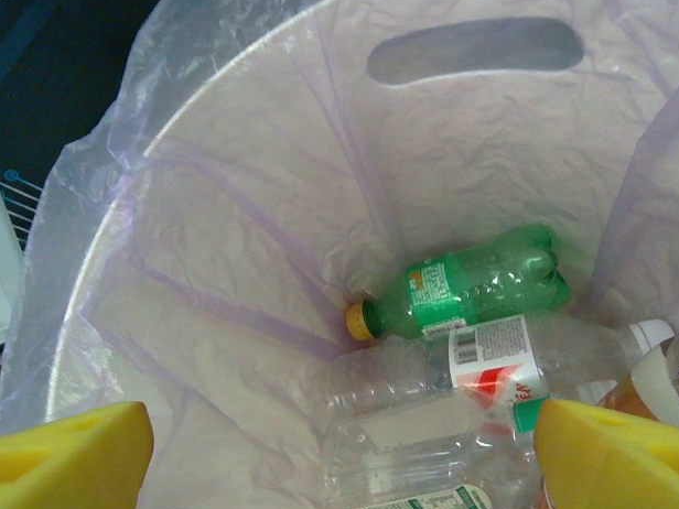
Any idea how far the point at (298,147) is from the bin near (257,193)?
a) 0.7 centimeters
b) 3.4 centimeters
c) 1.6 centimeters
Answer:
b)
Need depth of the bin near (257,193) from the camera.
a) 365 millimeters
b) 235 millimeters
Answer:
b)
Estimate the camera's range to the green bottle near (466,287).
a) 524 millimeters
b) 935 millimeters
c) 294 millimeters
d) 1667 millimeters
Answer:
c)
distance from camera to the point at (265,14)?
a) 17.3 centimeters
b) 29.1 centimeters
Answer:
a)
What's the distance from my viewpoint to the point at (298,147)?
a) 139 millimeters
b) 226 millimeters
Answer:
b)
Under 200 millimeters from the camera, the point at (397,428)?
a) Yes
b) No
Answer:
b)
